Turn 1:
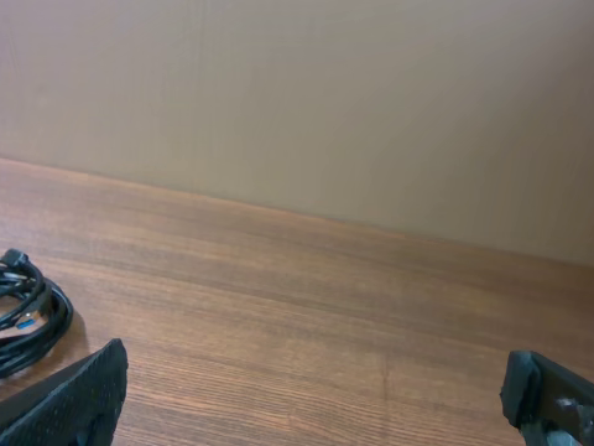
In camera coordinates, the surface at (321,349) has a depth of thirty-seven centimetres.
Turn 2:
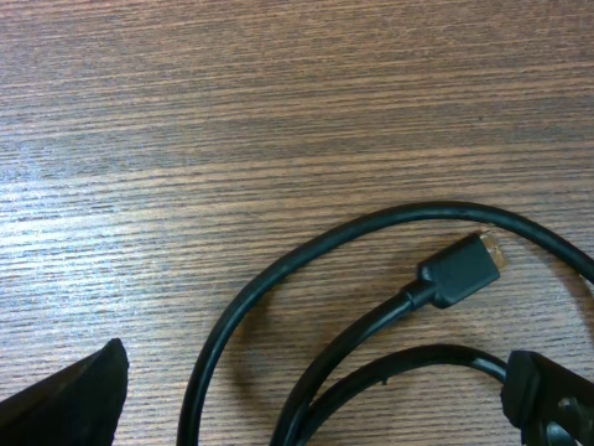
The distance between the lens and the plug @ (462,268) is twelve centimetres.
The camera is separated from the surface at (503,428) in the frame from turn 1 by thirty-one centimetres.
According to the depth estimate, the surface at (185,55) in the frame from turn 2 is thirteen centimetres from the camera.
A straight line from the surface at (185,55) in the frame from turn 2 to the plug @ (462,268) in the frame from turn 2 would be eleven centimetres long.
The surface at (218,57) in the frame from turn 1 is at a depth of fifty-six centimetres.
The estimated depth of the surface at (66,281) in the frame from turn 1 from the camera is forty centimetres.
